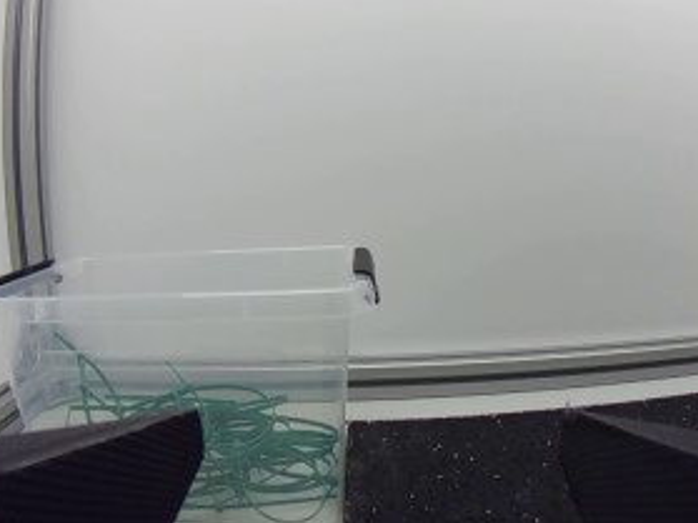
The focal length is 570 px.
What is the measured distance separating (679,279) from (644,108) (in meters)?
0.22

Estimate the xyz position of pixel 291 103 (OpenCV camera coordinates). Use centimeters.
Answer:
(-6.3, -17.1, 59.9)

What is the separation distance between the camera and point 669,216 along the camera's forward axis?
611mm

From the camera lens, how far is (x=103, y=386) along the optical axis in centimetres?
34.5

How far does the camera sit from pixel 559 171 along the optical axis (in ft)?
1.99

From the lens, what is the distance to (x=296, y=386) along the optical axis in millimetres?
340

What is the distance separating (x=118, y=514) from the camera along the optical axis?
0.07 m

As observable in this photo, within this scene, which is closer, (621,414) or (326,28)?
(621,414)

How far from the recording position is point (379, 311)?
2.088ft

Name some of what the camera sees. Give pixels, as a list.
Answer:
- transparent bin (193, 344)

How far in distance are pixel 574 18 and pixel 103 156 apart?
0.56 meters

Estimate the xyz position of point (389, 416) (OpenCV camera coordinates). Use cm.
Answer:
(3.9, 15.5, 55.3)

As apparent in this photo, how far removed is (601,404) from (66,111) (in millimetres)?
679

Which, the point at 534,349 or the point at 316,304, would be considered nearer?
the point at 316,304

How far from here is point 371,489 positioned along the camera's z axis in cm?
39.7

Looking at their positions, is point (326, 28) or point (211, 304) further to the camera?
point (326, 28)

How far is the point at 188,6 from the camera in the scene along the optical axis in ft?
1.91

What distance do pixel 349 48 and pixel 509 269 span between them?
30.4 cm
